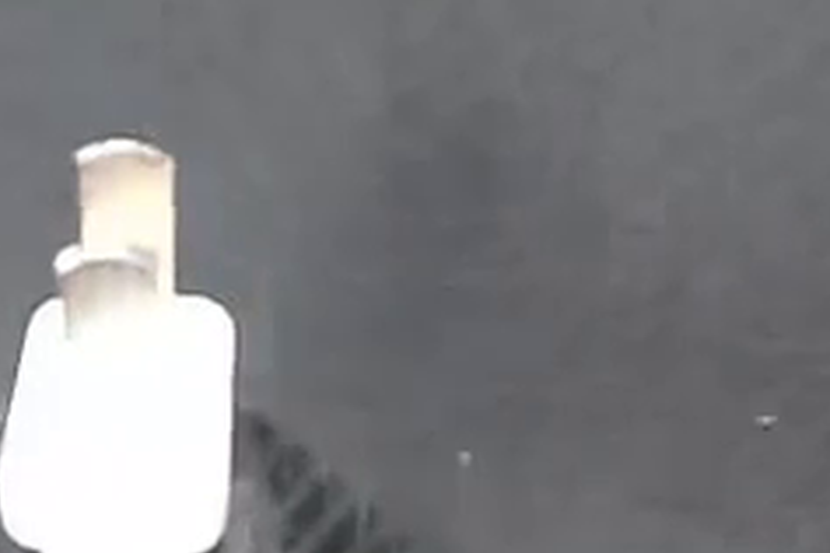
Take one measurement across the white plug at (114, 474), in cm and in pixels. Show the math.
Actual span: about 1.7 cm
Endpoints: (0, 452), (227, 497)
Apparent span = sqrt((227 - 0)^2 + (497 - 452)^2) = 231 px
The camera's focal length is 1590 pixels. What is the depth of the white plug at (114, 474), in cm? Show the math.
Depth = focal length * actual span / apparent span = 1590 * 1.7 / 231 = 11.7 cm
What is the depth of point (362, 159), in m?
0.157
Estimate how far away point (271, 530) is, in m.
0.112
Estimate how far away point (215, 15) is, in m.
0.151
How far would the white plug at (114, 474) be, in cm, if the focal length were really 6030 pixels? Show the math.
Depth = focal length * actual span / apparent span = 6030 * 1.7 / 231 = 44.4 cm
